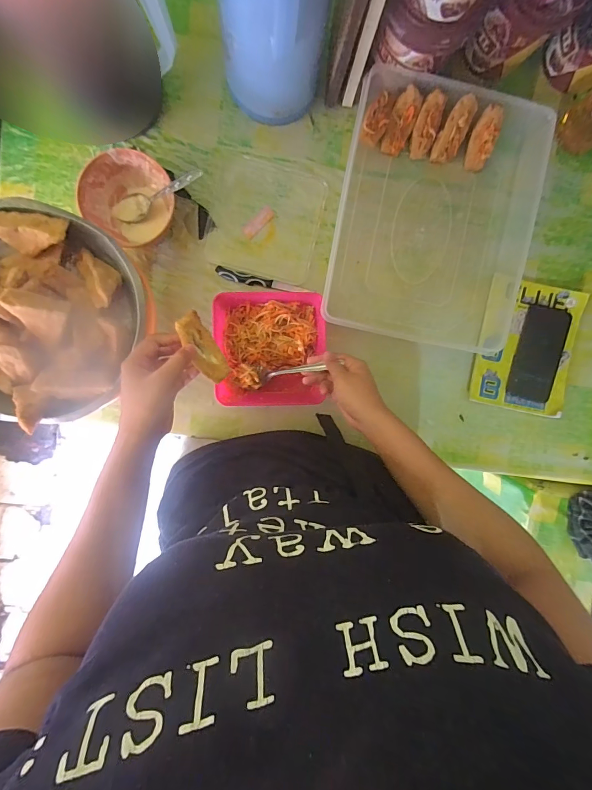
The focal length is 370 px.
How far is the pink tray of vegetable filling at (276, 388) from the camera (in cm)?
56.2
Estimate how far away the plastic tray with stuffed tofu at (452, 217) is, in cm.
55.3
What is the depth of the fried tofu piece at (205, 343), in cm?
41.5
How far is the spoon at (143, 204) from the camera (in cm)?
51.5
